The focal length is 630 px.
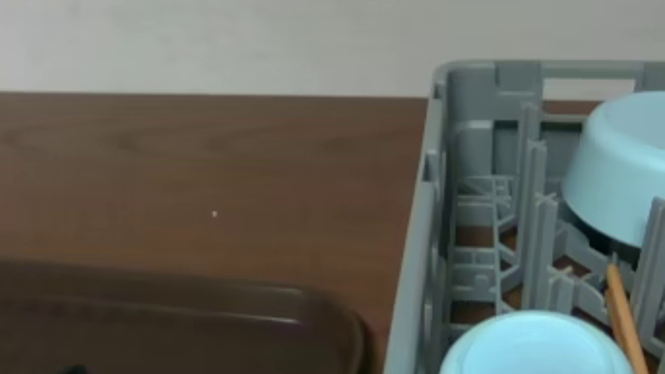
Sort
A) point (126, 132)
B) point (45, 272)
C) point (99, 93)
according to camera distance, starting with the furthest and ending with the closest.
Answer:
point (99, 93) → point (126, 132) → point (45, 272)

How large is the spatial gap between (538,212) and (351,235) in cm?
15.8

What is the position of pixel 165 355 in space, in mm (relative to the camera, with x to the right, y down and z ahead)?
(-86, 88, 337)

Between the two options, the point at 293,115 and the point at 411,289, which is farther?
the point at 293,115

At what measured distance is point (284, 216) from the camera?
44.8 centimetres

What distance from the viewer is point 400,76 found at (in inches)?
23.31

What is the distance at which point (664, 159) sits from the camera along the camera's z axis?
29.3 cm

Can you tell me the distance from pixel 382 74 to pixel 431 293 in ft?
1.252

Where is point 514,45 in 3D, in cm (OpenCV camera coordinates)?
(16.5, -12.8, 55.4)

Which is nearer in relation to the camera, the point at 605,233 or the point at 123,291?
the point at 605,233

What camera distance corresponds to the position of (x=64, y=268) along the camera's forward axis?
40.4 cm

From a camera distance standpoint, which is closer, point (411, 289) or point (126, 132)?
point (411, 289)

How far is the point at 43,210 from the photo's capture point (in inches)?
18.88

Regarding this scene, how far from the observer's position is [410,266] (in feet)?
0.741

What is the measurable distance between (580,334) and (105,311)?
282 mm

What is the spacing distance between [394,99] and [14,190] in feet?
1.088

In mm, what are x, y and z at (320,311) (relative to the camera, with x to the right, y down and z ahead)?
(-5, 68, 348)

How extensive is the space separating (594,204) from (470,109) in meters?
0.126

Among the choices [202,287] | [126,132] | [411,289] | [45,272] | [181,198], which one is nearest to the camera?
[411,289]

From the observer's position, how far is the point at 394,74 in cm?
59.3

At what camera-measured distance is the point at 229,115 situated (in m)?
0.600

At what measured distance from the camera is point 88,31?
2.110 feet

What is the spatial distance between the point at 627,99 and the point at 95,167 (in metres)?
0.406
